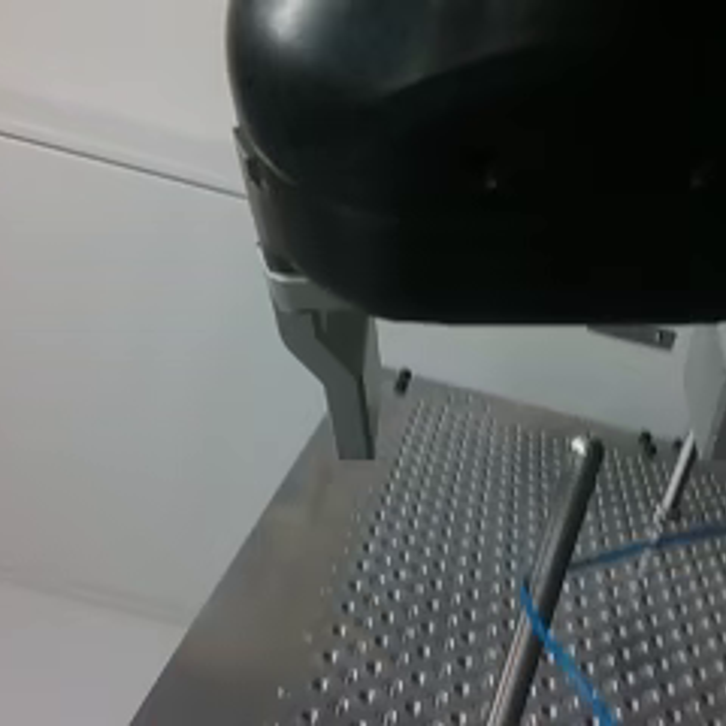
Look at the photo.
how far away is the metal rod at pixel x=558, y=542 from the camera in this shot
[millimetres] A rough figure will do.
About 296 millimeters.
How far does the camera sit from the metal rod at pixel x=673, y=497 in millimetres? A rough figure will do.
About 634 millimeters.
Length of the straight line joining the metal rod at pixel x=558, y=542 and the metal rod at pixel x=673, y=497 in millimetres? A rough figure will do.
About 357 millimeters.
